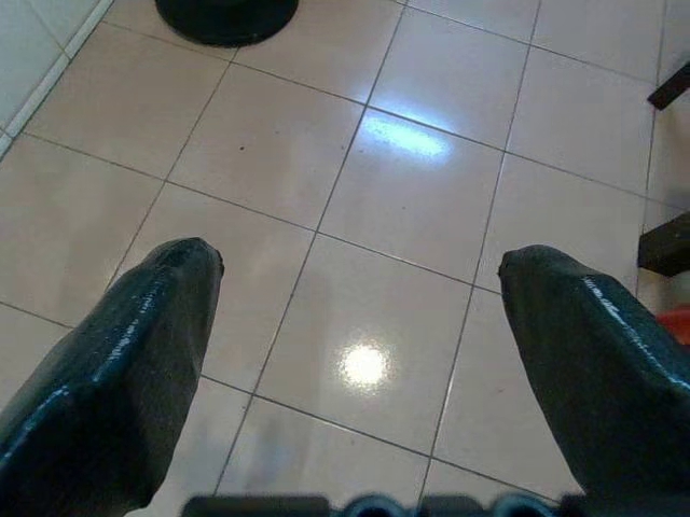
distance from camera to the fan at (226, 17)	923 mm
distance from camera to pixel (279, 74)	905 mm
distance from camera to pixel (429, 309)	760 mm
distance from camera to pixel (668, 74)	966 mm
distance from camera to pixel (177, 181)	821 mm
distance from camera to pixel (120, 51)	904 mm
